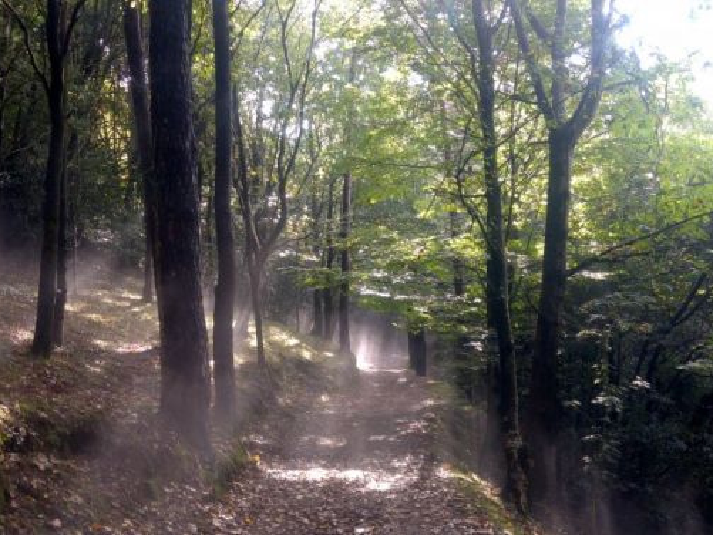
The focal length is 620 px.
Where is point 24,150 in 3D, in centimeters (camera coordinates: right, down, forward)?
(-912, -323, 1732)

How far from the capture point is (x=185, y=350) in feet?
30.5

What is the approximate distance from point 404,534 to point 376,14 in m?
11.5

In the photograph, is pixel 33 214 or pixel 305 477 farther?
pixel 33 214

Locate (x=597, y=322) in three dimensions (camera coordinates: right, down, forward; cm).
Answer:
(620, 141, 1587)

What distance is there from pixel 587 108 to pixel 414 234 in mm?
8626

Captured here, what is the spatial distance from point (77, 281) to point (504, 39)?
16.1 metres

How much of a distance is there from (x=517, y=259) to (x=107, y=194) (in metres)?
13.0

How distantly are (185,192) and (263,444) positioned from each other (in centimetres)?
643

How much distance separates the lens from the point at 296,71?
18.4 metres

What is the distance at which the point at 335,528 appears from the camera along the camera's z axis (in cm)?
876

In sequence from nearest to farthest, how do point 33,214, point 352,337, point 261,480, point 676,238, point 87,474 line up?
point 87,474, point 261,480, point 676,238, point 33,214, point 352,337

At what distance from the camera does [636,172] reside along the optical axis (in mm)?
14229

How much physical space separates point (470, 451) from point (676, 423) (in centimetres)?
530

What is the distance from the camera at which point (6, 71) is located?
13142 millimetres

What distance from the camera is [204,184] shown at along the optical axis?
21.9 metres

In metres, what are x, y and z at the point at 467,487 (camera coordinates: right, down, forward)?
(1.95, 3.87, 10.88)

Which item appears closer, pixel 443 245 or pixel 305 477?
pixel 305 477

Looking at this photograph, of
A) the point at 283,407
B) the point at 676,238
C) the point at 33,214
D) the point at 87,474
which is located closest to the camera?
the point at 87,474

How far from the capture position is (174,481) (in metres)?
8.57

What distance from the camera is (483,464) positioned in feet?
52.4

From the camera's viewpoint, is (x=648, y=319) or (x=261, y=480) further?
(x=648, y=319)

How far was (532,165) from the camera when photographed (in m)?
14.7
